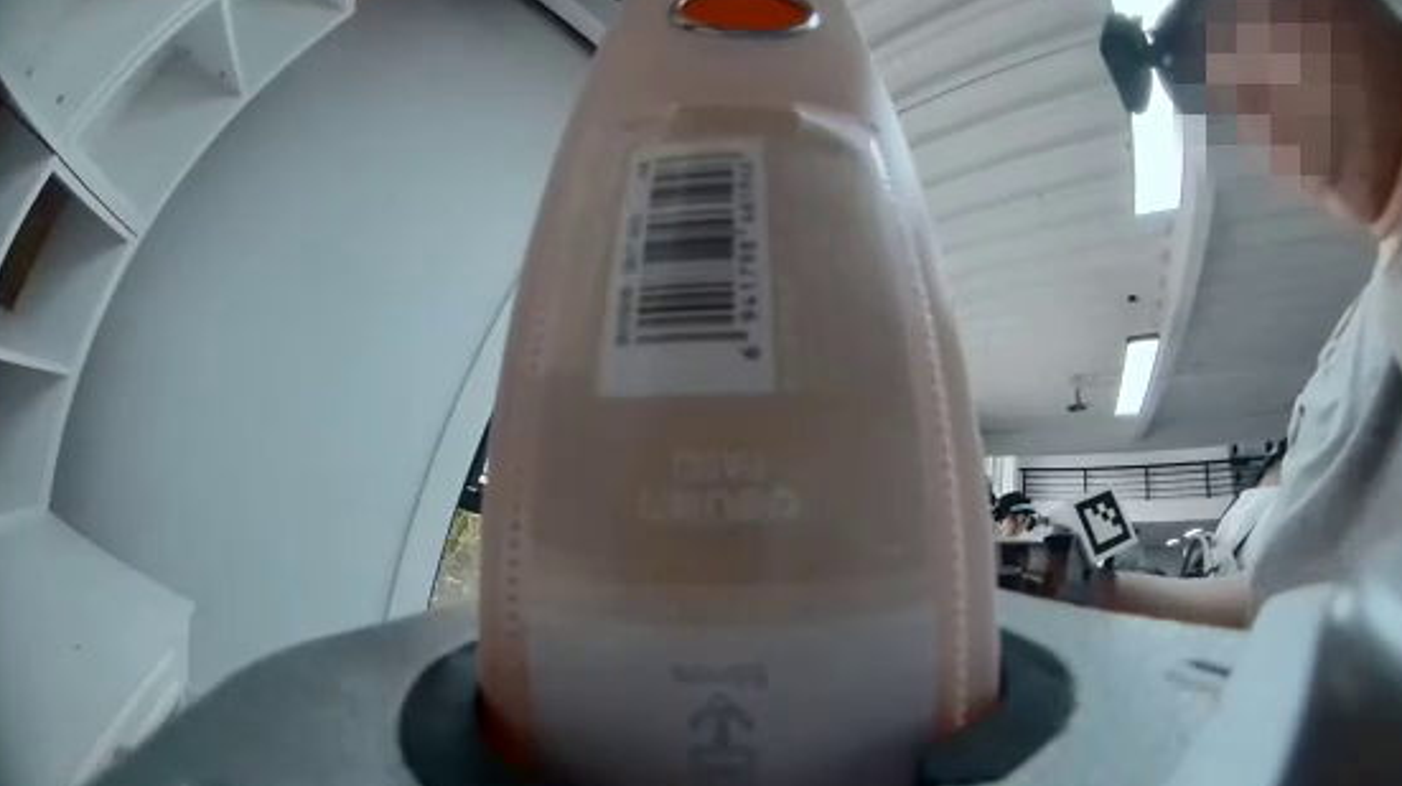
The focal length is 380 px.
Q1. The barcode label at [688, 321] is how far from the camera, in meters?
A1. 0.079 m.

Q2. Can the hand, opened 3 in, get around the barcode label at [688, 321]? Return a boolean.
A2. True

